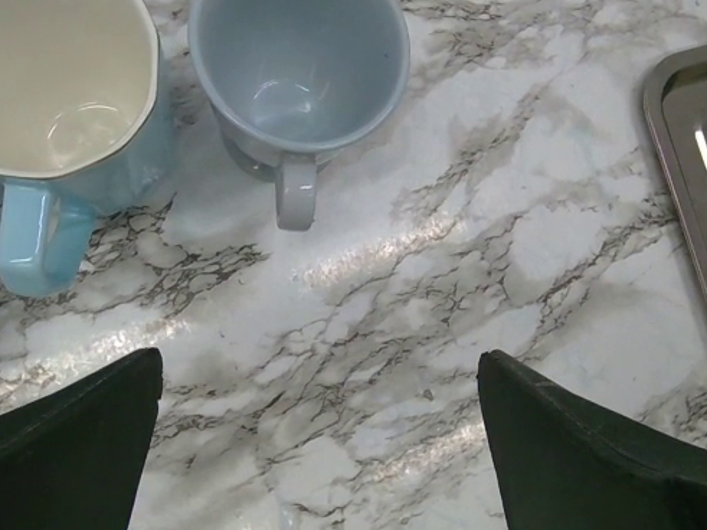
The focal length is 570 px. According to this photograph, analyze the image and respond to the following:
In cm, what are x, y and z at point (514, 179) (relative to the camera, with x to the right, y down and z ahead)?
(9.6, -5.1, 34.2)

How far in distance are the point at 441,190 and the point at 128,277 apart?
0.586 feet

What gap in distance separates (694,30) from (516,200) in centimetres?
18.0

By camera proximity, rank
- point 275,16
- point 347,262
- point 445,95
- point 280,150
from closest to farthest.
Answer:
point 280,150
point 275,16
point 347,262
point 445,95

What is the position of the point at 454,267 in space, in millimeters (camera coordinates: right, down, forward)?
(58, 2, 327)

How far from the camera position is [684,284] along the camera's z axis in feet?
1.18

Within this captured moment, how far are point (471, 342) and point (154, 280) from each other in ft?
0.58

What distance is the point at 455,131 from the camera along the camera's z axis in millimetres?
336

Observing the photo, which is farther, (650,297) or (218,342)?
(650,297)

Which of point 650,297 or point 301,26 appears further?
point 650,297

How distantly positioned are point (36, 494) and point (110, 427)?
0.092ft

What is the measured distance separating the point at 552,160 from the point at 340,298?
0.515 ft

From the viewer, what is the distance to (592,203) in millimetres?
352

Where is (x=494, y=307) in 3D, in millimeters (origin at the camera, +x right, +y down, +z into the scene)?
(82, 25, 329)

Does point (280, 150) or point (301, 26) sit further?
point (301, 26)

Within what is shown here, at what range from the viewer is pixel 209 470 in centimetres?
28.4

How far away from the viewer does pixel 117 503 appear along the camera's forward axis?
118 mm

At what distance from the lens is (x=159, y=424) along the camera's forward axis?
0.28 metres

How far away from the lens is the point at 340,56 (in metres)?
0.25

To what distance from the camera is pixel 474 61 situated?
344mm

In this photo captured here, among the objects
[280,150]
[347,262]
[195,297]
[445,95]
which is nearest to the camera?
[280,150]

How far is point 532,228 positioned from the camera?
13.40 inches

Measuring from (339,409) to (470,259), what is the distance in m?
0.11
